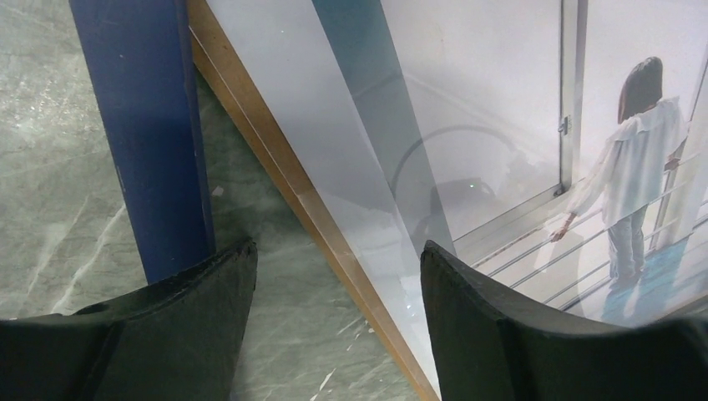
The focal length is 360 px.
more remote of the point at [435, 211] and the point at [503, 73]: point at [435, 211]
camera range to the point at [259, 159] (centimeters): 13.0
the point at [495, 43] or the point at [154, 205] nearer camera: point at [154, 205]
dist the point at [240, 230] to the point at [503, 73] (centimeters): 12.2
